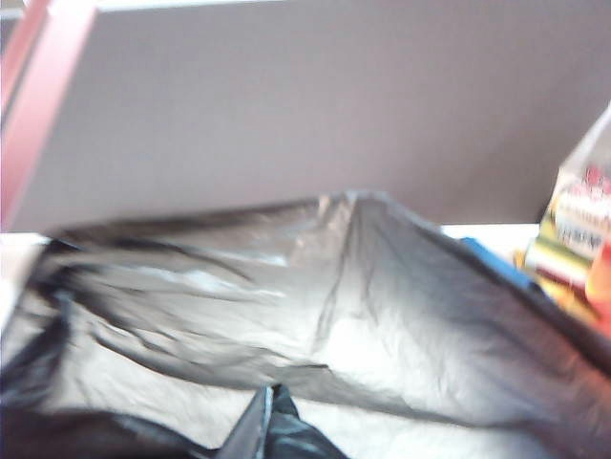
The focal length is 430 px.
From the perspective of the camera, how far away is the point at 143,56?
532 millimetres

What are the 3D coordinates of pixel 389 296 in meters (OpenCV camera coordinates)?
(0.103, 0.091, 0.573)

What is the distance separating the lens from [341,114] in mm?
558

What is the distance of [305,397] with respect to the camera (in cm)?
47.7

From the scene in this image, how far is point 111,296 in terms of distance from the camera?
629mm

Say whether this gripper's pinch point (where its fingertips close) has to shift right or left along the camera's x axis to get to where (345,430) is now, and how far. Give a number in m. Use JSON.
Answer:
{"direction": "right", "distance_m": 0.043}

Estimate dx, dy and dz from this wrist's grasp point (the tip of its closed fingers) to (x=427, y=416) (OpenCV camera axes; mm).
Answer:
(128, 156, 353)

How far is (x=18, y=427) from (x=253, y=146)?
42.4 centimetres

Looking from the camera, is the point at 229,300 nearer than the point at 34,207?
Yes

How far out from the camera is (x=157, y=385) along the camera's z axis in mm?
502

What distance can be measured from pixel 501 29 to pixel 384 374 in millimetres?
407

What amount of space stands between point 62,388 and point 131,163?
0.998ft

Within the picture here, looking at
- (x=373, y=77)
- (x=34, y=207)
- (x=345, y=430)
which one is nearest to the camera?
(x=345, y=430)

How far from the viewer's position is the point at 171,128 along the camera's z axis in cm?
58.7

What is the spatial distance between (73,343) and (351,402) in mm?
364

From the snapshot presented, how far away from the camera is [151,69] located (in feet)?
1.77

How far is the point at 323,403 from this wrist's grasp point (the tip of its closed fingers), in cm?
40.4

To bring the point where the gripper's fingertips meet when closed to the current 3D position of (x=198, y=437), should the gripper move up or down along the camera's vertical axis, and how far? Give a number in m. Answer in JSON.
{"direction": "down", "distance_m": 0.178}

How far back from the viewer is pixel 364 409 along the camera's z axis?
0.46m

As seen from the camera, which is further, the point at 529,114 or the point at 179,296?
the point at 179,296

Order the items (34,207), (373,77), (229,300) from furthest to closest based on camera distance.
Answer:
(34,207) → (229,300) → (373,77)

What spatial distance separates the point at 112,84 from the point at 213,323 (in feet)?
1.09

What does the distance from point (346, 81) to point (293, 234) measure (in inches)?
9.40

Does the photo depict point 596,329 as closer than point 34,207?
Yes

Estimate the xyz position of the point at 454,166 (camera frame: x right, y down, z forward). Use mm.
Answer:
(196, -83, 592)

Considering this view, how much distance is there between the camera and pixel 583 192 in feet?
1.70

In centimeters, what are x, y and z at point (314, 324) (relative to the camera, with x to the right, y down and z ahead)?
(0.5, 12.4, 55.7)
